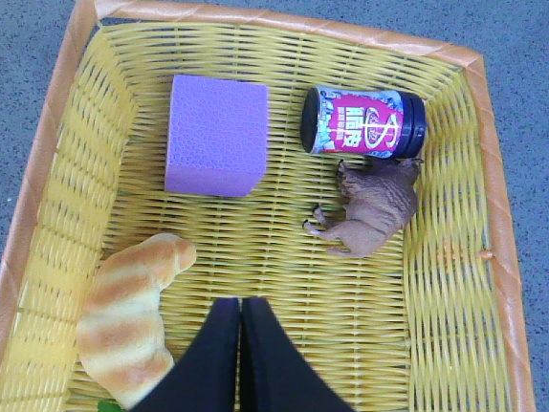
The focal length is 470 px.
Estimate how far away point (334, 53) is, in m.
0.336
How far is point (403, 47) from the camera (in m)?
0.336
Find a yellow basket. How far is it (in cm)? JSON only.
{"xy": [409, 329], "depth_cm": 32.5}
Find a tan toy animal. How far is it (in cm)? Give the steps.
Position in the image: (382, 205)
Edge pixels: (337, 254), (393, 160)
Span in pixels = √((393 - 337)² + (254 - 160)²) = 109 px
True span ≈ 7.9 cm
Depth = focal length × true span / span in pixels = 470 × 7.9 / 109 = 34.1 cm
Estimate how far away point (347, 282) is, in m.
0.333
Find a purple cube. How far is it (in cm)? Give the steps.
Position in the image: (218, 124)
Edge pixels: (213, 194), (222, 80)
Span in pixels = √((222 - 213)² + (194 - 80)²) = 114 px
True span ≈ 7.5 cm
Depth = focal length × true span / span in pixels = 470 × 7.5 / 114 = 30.9 cm
